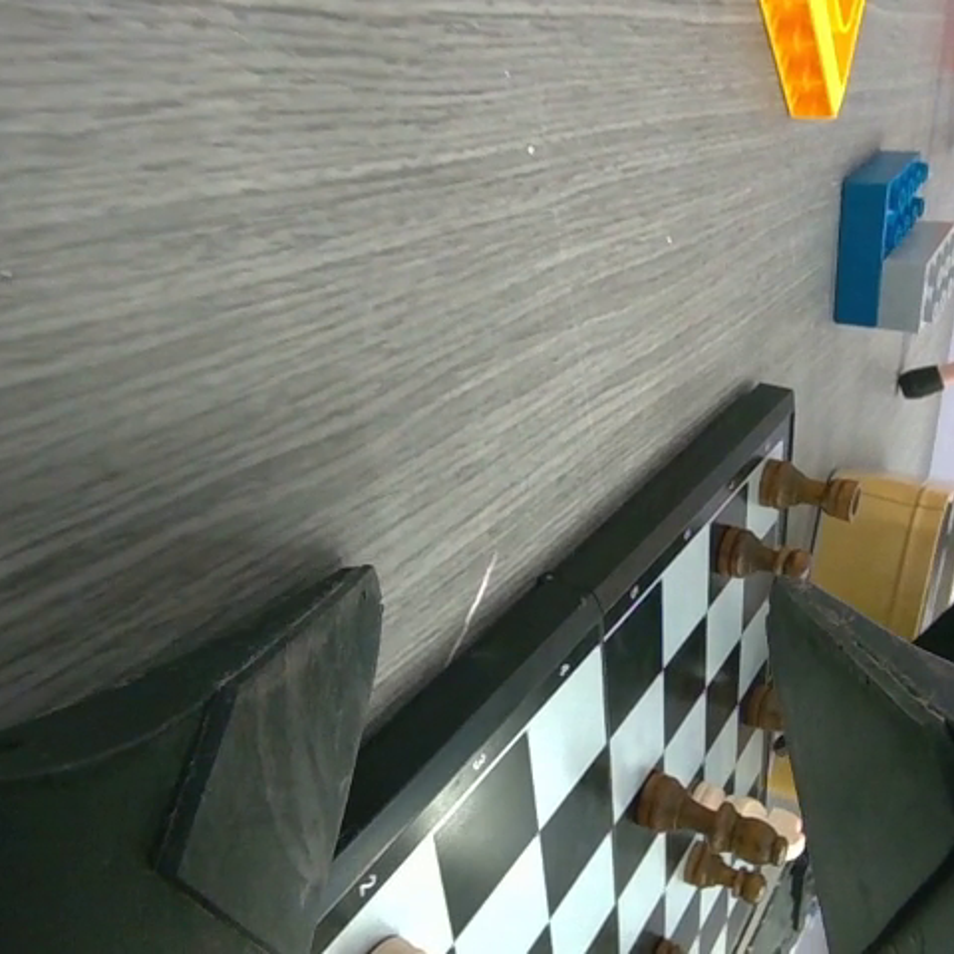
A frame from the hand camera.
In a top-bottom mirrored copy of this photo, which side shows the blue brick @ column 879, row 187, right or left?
Right

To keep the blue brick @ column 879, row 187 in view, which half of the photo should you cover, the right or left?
Left

